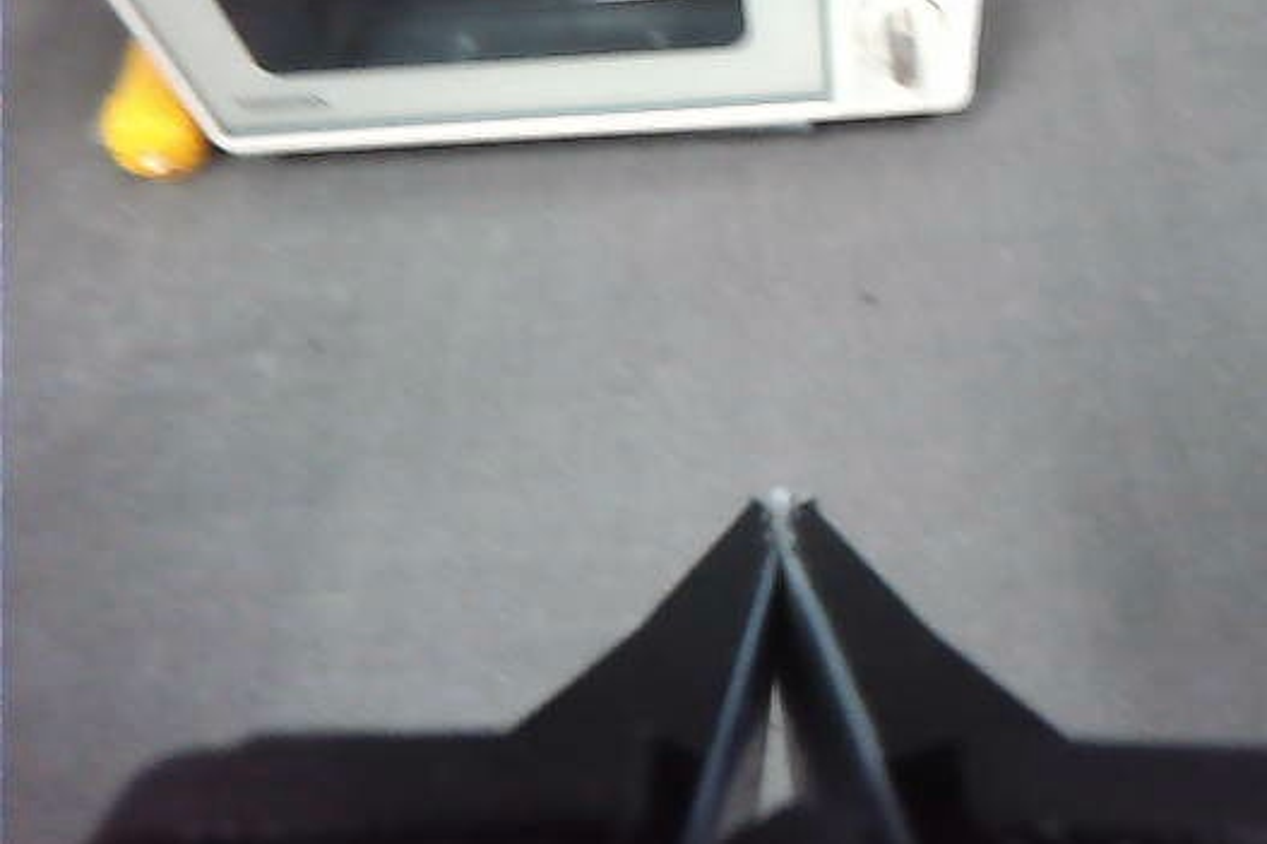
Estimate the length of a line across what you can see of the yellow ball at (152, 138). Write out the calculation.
Real span ≈ 5.4 cm
Edges: (113, 81), (179, 176)
Span in pixels = √((179 − 113)² + (176 − 81)²) = 116 px
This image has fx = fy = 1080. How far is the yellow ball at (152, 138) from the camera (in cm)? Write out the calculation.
Distance from the camera = focal length × real span / span in pixels = 1080 × 5.4 / 116 = 50.3 cm
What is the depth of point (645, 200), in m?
0.52
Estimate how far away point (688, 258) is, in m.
0.50
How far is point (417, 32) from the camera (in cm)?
46.8
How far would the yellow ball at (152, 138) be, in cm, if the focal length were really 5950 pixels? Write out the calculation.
Distance from the camera = focal length × real span / span in pixels = 5950 × 5.4 / 116 = 277.0 cm
